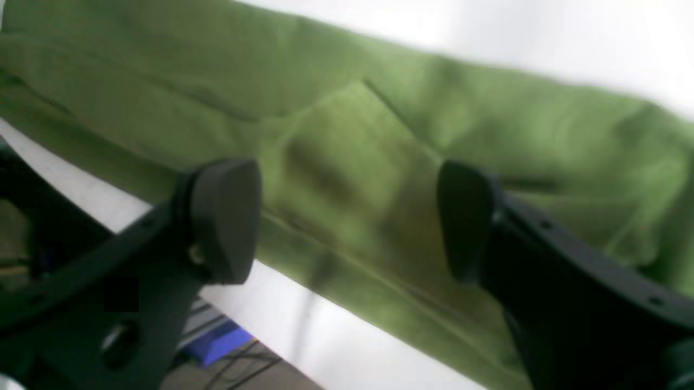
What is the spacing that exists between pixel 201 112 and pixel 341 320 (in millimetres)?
179

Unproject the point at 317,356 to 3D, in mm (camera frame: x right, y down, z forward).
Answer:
(-21, 110, 202)

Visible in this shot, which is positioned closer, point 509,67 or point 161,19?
point 509,67

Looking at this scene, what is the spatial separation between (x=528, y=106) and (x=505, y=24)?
46 millimetres

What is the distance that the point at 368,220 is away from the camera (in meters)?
0.18

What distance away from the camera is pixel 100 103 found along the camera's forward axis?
0.808 feet

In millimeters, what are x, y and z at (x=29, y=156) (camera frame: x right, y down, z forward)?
(-322, -39, 294)

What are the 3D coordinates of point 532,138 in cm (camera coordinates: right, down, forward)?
(9.8, -3.0, 15.8)

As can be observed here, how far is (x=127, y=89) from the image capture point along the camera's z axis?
0.24 m

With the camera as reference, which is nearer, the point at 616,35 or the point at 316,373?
the point at 616,35

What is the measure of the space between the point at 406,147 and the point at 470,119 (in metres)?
0.04

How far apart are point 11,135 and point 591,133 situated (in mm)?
497

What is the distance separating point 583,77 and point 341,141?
0.13 m

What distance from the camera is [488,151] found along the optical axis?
0.542 ft

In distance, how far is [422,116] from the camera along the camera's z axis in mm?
175

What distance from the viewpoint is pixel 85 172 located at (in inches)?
10.63

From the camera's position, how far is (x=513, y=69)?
0.16 metres

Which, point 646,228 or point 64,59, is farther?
point 64,59

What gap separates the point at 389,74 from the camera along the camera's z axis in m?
0.18

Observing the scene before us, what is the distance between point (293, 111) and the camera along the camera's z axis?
0.649 ft
